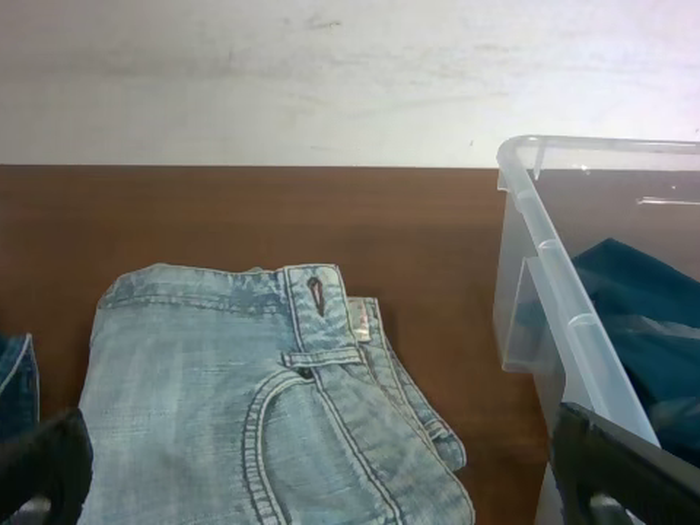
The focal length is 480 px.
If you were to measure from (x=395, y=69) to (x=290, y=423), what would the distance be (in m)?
0.445

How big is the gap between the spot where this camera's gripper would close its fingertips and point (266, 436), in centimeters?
16.8

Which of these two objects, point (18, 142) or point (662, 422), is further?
point (18, 142)

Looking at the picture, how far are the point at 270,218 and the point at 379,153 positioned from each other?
0.187m

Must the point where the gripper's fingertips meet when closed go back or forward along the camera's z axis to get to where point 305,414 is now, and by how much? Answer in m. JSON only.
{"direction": "forward", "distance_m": 0.166}

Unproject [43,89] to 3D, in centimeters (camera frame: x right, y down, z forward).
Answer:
(-39.0, -22.0, 57.6)

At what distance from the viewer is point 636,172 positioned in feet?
1.072

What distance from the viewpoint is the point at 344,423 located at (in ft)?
0.843

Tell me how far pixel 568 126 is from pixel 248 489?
0.560 meters

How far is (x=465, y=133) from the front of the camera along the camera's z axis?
23.66 inches

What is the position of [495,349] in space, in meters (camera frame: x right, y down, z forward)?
(0.106, 0.064, 0.353)

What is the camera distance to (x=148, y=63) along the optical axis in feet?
1.830

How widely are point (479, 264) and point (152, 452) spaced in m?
0.317

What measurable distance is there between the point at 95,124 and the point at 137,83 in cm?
8.8

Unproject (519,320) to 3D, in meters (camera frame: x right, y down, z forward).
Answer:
(0.109, 0.037, 0.312)

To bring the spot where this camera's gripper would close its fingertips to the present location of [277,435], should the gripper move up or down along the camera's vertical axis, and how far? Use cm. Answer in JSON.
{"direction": "down", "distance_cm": 5.8}

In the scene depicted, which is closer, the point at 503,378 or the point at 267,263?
the point at 503,378

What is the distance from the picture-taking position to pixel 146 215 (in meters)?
0.515

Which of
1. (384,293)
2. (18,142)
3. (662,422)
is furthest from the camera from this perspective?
(18,142)

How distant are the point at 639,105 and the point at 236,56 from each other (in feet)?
1.579

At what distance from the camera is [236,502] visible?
211 millimetres

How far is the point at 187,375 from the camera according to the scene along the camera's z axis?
0.270 meters

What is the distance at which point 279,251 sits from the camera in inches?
18.05

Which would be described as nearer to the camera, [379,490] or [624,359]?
[379,490]

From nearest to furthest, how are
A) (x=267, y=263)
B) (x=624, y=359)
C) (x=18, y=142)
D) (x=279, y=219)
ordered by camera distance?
(x=624, y=359) → (x=267, y=263) → (x=279, y=219) → (x=18, y=142)

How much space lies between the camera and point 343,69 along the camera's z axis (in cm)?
56.0

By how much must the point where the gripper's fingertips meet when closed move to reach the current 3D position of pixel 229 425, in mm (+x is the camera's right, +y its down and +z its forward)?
(-58, 53, 154)
